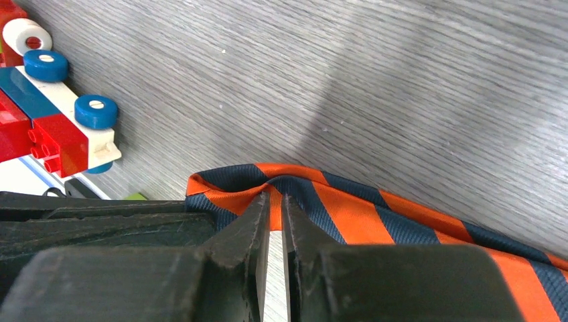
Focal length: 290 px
**Question:** Estimate how far from the lens pixel (345,206) is. Tell me briefly.
**Answer:** Pixel (345,206) has a depth from the camera of 0.132m.

**Question:** Estimate how far from the lens pixel (58,204) is. Tell me briefly.
**Answer:** Pixel (58,204) has a depth from the camera of 0.110m.

**Question:** Estimate how far from the lens pixel (380,221) is. Tell me briefly.
**Answer:** Pixel (380,221) has a depth from the camera of 0.125m.

**Question:** Estimate how far from the lens pixel (276,205) is. Tell me briefly.
**Answer:** Pixel (276,205) has a depth from the camera of 0.145m.

**Question:** Estimate how far from the lens pixel (144,34) is. Tell me briefly.
**Answer:** Pixel (144,34) has a depth from the camera of 0.178m.

**Question:** Estimate how far from the lens pixel (136,102) is. Tell me briefly.
**Answer:** Pixel (136,102) has a depth from the camera of 0.206m.

